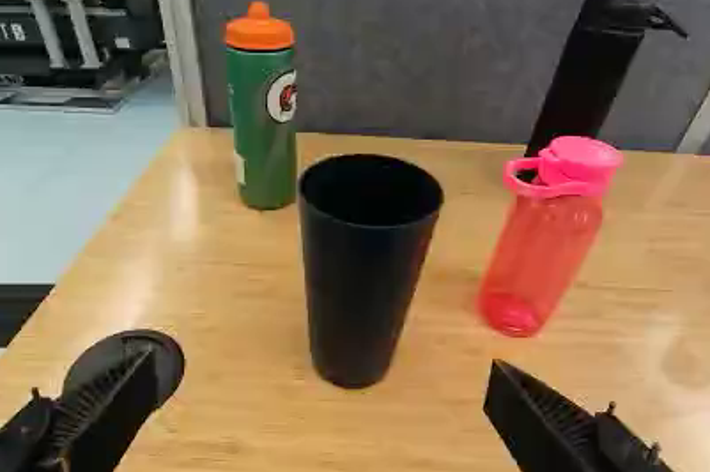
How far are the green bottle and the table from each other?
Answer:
Approximately 31.9 centimeters.
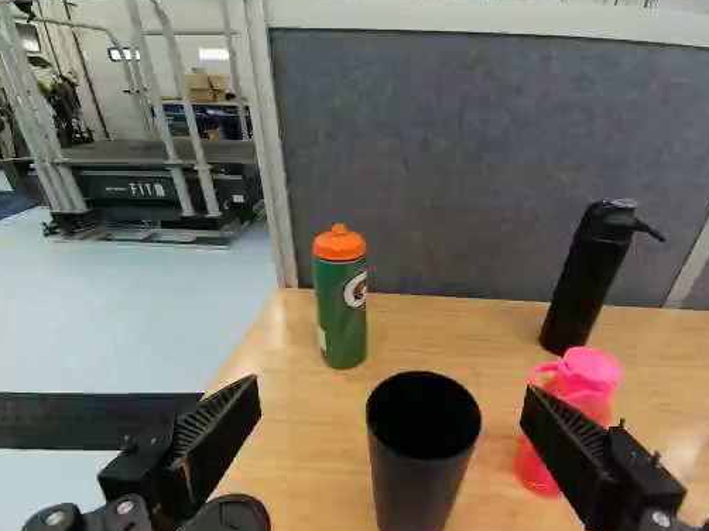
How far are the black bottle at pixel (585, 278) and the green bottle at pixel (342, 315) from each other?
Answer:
Approximately 36.8 centimeters.
